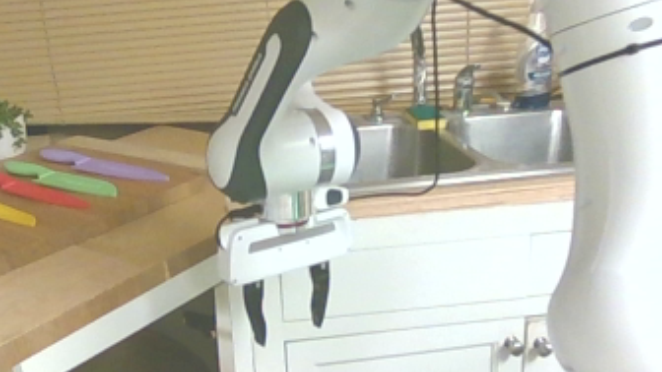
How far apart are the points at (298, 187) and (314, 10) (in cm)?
22.8
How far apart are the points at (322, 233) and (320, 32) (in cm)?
37.6
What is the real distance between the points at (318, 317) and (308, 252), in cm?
10.4
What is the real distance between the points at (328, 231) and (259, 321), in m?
0.154
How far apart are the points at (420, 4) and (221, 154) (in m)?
0.270
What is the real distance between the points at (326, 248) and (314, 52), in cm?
37.8
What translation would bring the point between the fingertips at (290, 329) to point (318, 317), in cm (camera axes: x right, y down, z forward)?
3.9, -1.6, 0.8
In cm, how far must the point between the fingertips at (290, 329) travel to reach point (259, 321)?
6.1
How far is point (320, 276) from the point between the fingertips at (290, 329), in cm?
8.5
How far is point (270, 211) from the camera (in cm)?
99.4
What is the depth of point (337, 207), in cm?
104.7
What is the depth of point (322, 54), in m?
0.742
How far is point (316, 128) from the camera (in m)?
0.881
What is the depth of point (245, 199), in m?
0.875
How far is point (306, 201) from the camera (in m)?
0.994
